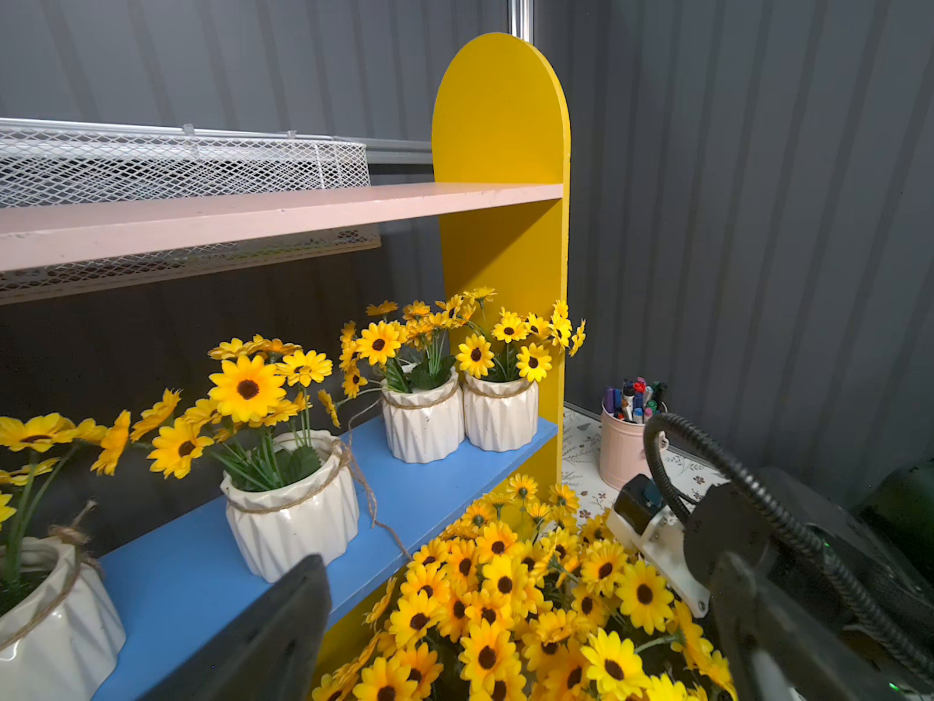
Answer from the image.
Lateral offset, tool tip to the sunflower pot at 299,519?
Answer:
Left 16.7 centimeters.
how far left-right is the twine at 69,534 relative to the hand
Answer:
Left 28.1 centimeters.
Are the gripper fingertips closer than 90 centimeters to the blue board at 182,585?
Answer:
Yes.
